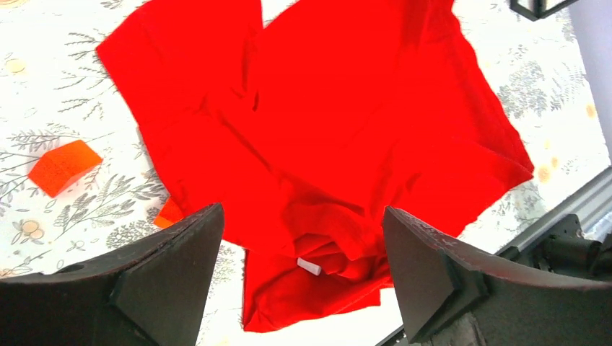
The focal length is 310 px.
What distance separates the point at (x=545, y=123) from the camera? About 0.551 m from the camera.
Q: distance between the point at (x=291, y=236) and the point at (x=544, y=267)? Roughly 0.453 m.
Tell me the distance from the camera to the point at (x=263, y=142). 0.281 m, roughly.
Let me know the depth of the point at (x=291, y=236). About 0.296 m.
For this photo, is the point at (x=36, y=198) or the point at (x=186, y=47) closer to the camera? The closer one is the point at (x=36, y=198).
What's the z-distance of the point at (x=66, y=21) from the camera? Its depth is about 0.264 m.
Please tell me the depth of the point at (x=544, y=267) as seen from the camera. The camera is 0.494 m from the point at (x=544, y=267).
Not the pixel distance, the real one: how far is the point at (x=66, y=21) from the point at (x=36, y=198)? It comes to 0.152 m.
